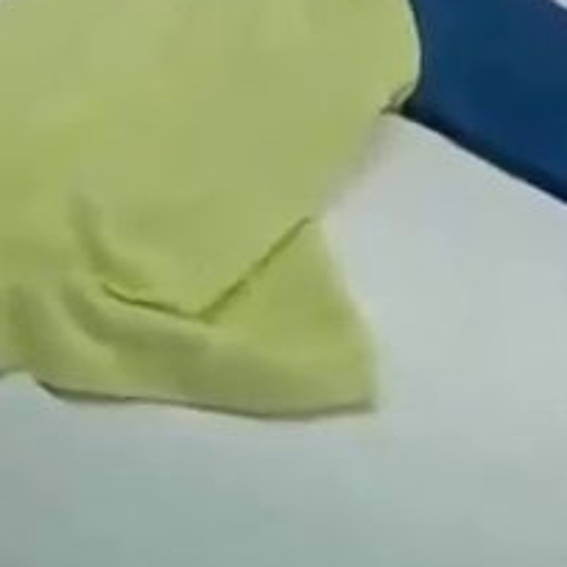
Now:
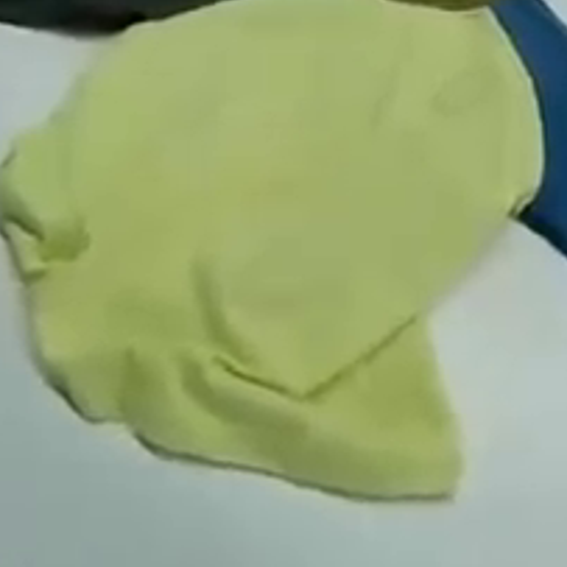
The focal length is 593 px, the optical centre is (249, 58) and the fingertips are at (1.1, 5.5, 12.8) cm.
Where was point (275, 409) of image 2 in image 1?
[169, 331]
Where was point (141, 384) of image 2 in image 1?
[31, 324]
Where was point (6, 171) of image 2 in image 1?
out of view
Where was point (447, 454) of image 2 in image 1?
[359, 354]
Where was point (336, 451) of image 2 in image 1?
[241, 367]
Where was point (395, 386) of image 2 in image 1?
[294, 293]
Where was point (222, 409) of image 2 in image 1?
[115, 339]
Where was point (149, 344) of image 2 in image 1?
[33, 281]
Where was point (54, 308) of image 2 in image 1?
out of view
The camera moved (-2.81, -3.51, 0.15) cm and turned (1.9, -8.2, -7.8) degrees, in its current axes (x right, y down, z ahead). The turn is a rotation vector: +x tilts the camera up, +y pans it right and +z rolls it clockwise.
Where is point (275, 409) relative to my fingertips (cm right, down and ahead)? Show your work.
In image 1: (169, 331)
Lens distortion: too large to triangulate
Depth by eye ≈ 22.9 cm
Right of the camera ≈ 1.2 cm
Down from the camera ≈ 15.5 cm
From the fingertips = (right, down, depth) − fingertips = (1.2, 15.5, 22.9) − (1.1, 5.5, 12.8) = (0.1, 10.0, 10.1) cm
Is that point where the fingertips would close? no
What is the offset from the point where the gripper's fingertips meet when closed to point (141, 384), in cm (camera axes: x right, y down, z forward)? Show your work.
In image 1: (31, 324)
Lens distortion: too large to triangulate
Depth by eye ≈ 24.1 cm
Right of the camera ≈ -5.0 cm
Down from the camera ≈ 15.0 cm
From the fingertips = (right, down, depth) − fingertips = (-5.0, 15.0, 24.1) − (1.1, 5.5, 12.8) = (-6.1, 9.5, 11.3) cm
Is that point where the fingertips would close? no
